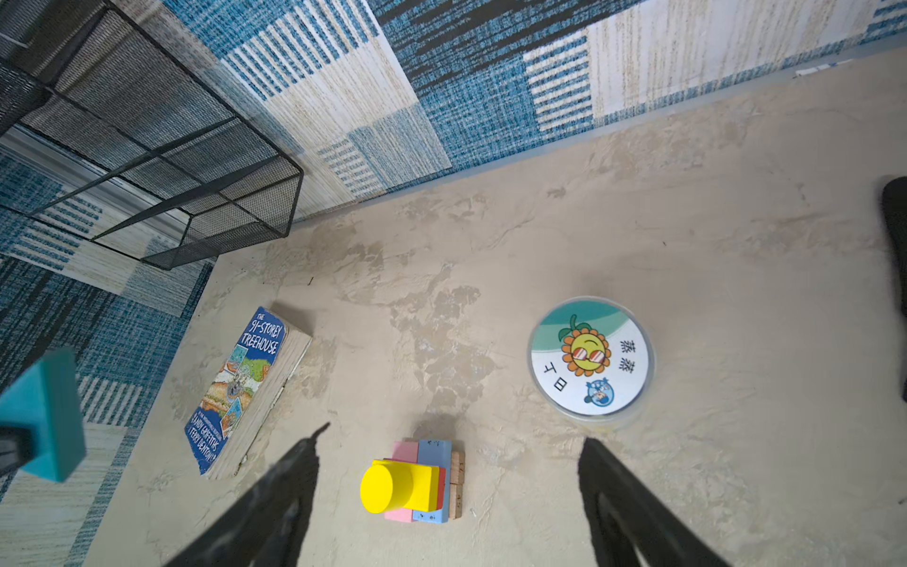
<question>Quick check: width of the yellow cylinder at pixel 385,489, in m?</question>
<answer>Looks like 0.041 m.</answer>
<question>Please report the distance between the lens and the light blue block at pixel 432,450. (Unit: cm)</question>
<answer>Around 29.9 cm.</answer>
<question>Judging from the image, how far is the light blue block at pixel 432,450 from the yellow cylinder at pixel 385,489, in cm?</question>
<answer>Best guess: 6.7 cm.</answer>
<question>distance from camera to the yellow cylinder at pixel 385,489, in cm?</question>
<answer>It's about 24.0 cm away.</answer>
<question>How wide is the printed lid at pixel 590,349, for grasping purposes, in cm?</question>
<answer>About 7.8 cm, judging by the image.</answer>
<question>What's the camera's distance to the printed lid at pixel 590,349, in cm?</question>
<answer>That's 22.3 cm.</answer>
